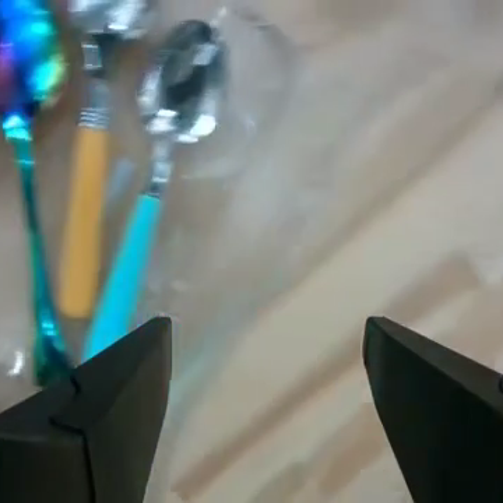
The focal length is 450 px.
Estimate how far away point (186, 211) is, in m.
0.24
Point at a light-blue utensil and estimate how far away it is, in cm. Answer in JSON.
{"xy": [185, 83], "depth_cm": 22.0}
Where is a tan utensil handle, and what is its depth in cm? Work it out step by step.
Position in the image: (81, 239)
Opposite edges: (75, 317), (91, 129)
Apparent size = √((91 - 75)² + (317 - 129)²) = 189 px
True size ≈ 9.3 cm
Depth = focal length · true size / apparent size = 450 · 9.3 / 189 = 22.1 cm
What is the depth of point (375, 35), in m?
0.24
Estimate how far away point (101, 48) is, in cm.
21.2
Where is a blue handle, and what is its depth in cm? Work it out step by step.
Position in the image: (116, 309)
Opposite edges: (109, 275), (142, 287)
Apparent size = √((142 - 109)² + (287 - 275)²) = 35 px
True size ≈ 1.8 cm
Depth = focal length · true size / apparent size = 450 · 1.8 / 35 = 23.1 cm
